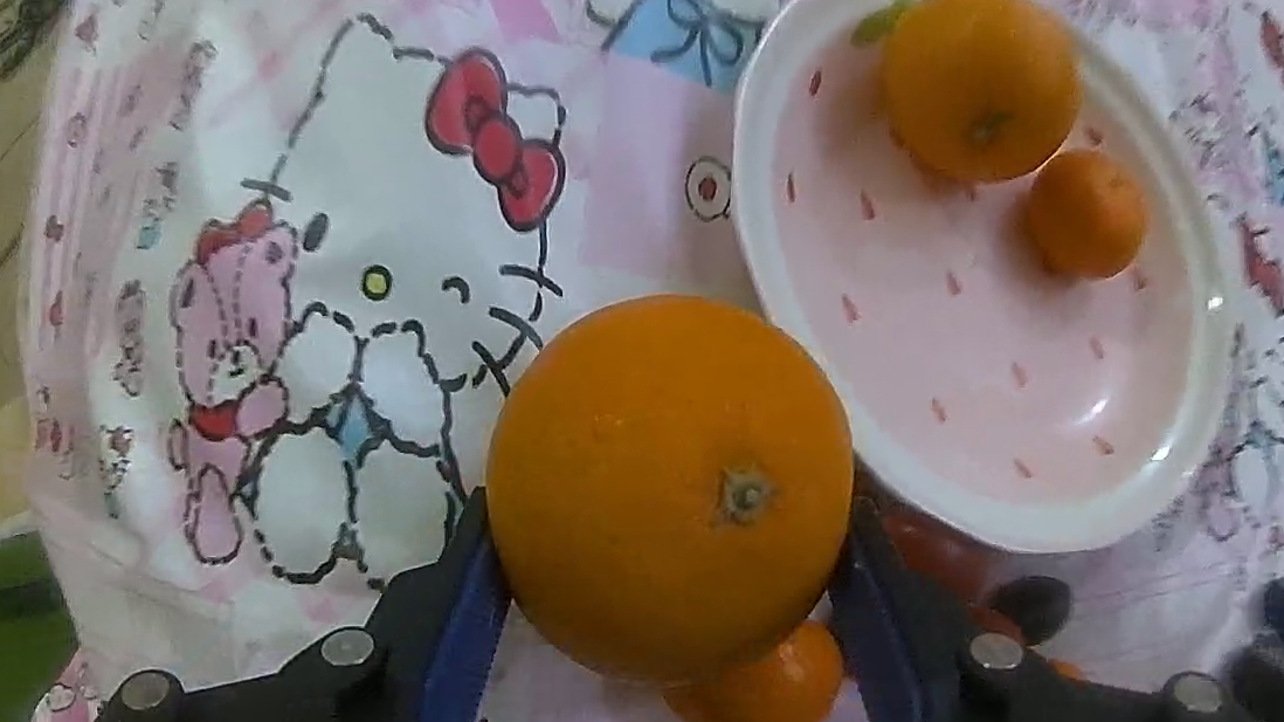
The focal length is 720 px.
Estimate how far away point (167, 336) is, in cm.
14.7
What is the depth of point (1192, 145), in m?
0.245
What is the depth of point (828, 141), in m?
0.210
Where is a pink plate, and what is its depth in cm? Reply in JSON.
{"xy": [1031, 408], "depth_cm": 20.9}
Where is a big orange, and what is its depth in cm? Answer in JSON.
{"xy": [668, 478], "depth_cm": 9.3}
